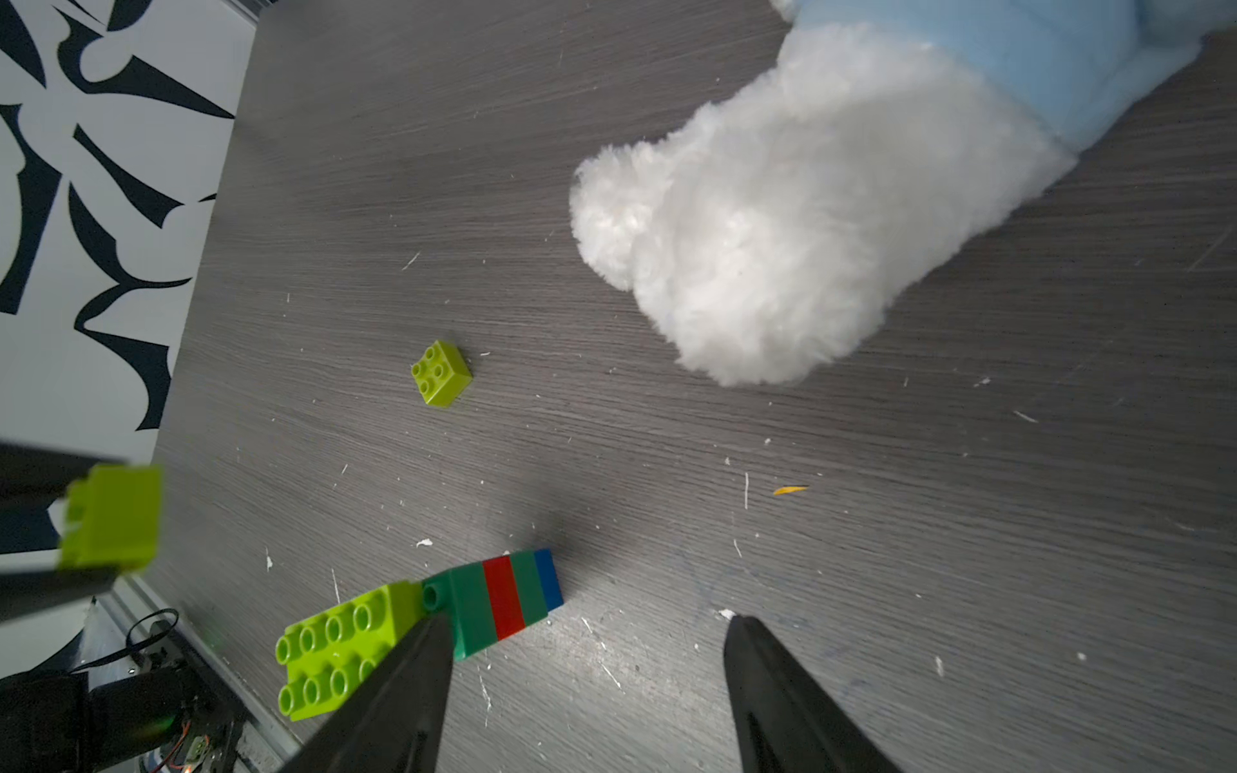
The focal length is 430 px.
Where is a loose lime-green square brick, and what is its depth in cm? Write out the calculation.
Location: (440, 372)
Endpoints: (421, 394), (461, 354)
Span in pixels = √((461 - 421)² + (394 - 354)²) = 57 px
Actual span ≈ 4.1 cm
Distance from the camera = focal length × actual span / span in pixels = 430 × 4.1 / 57 = 30.9 cm
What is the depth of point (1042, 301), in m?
0.173
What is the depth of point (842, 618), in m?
0.189
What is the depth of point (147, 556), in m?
0.159
